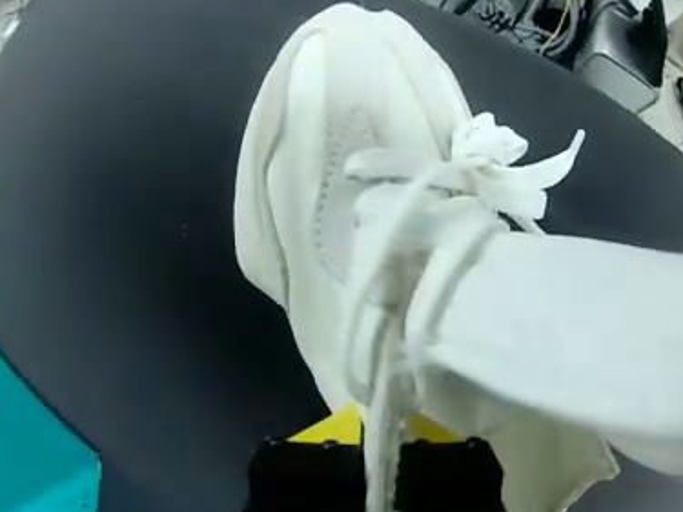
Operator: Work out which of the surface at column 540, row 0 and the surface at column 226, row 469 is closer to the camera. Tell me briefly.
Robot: The surface at column 226, row 469, I think.
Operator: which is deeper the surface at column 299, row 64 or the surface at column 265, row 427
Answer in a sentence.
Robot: The surface at column 265, row 427 is more distant.
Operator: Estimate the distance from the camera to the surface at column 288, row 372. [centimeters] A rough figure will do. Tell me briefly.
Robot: About 22 cm from the camera.
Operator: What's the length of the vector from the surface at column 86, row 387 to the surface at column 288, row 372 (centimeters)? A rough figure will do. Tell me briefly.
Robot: 17 cm or so.
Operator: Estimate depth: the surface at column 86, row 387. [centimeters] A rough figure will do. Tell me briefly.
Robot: 23 cm or so.
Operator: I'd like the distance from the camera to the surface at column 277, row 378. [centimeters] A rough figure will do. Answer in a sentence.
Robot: The surface at column 277, row 378 sits about 22 cm away.
